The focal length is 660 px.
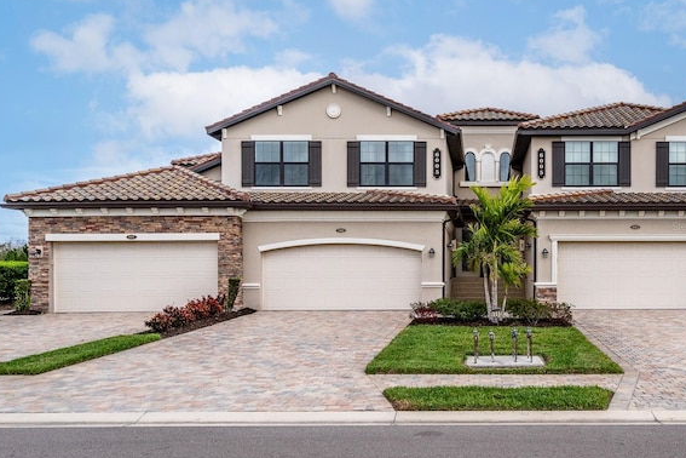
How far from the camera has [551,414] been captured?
320 inches

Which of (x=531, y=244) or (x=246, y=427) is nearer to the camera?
(x=246, y=427)

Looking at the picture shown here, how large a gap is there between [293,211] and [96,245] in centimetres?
630

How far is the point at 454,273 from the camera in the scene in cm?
2700

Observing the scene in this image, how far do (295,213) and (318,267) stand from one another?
73.5 inches

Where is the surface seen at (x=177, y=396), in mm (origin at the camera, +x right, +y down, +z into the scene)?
(-2321, 2346, 9199)

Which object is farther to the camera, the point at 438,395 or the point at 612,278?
the point at 612,278

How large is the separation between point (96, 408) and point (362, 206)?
1302cm

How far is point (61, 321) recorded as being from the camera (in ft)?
60.1

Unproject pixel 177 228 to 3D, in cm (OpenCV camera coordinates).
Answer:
(-514, -2, 2035)

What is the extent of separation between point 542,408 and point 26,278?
22.5 m

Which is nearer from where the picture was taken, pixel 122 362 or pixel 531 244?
pixel 122 362

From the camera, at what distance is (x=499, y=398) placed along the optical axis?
875 centimetres

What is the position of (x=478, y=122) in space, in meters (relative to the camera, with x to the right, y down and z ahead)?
(5.87, -4.59, 28.58)

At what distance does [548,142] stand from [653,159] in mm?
3498

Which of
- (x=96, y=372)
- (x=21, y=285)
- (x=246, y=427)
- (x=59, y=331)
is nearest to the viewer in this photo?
(x=246, y=427)

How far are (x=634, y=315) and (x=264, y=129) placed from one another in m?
13.0

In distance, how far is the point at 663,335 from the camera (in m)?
15.2

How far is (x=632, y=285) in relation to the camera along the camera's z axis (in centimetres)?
2122

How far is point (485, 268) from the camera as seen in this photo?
1762cm

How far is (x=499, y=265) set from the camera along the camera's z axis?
17.2 meters

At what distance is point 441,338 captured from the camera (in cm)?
1424

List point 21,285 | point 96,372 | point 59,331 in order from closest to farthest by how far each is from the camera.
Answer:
point 96,372
point 59,331
point 21,285
